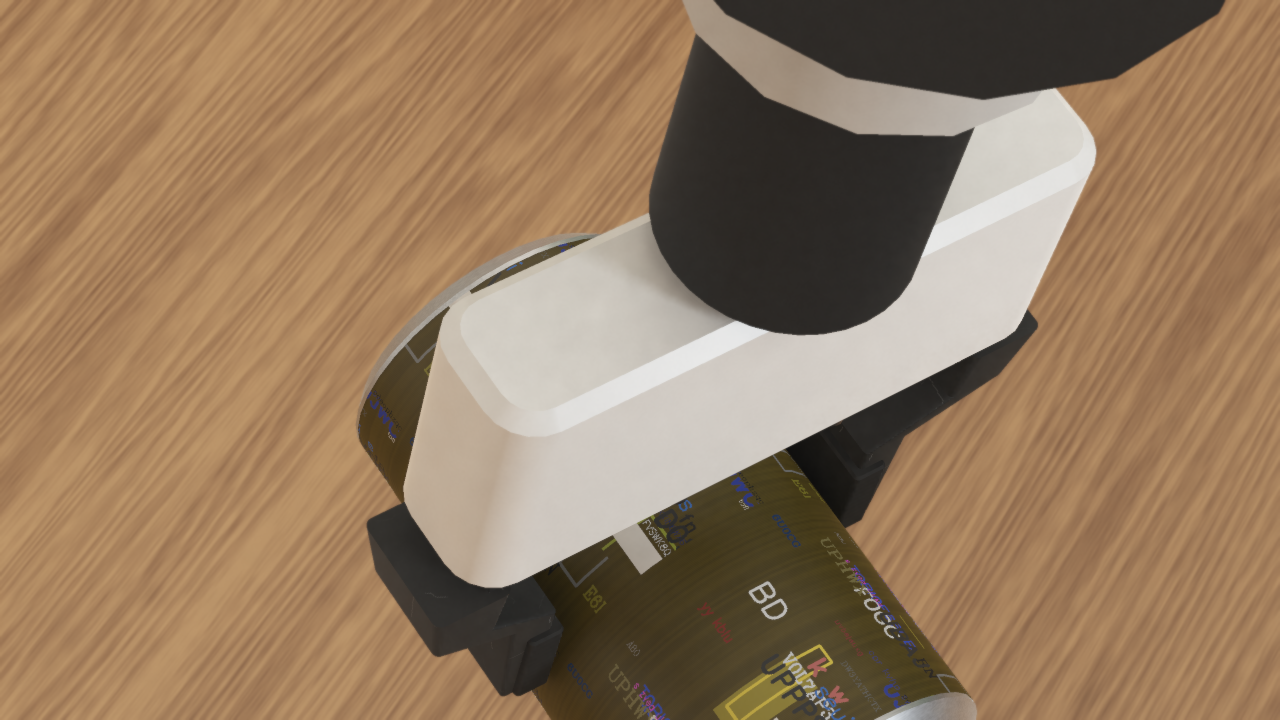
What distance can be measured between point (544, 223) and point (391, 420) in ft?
3.83

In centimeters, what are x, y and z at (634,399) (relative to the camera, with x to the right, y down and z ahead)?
(-0.1, 0.6, 60.3)

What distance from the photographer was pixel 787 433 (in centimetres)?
65.5

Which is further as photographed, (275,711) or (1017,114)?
(275,711)

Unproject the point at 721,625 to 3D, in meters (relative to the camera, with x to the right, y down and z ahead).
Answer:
(0.015, 0.048, 0.676)

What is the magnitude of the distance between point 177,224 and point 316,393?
5.19 inches

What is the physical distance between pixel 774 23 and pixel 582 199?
1.39 metres

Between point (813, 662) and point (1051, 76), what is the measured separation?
0.645ft

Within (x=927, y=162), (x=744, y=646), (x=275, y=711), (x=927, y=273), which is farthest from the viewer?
(x=275, y=711)

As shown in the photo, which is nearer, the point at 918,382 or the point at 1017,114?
the point at 1017,114

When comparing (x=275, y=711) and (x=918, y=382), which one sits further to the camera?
(x=275, y=711)

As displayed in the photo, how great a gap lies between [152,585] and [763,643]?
1.09 metres

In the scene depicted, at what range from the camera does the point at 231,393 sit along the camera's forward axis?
1.81m

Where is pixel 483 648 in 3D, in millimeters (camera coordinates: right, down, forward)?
(-29, 53, 689)

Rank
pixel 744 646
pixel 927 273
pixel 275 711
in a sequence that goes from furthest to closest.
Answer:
pixel 275 711
pixel 744 646
pixel 927 273

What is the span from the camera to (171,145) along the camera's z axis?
191.0 centimetres

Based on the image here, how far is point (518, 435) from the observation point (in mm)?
594

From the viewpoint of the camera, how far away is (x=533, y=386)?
596 millimetres

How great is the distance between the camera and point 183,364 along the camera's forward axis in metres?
1.82

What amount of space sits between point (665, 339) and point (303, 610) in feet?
3.73

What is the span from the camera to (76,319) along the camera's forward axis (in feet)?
6.02

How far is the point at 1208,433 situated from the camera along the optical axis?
5.892ft

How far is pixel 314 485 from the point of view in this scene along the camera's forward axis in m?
1.77
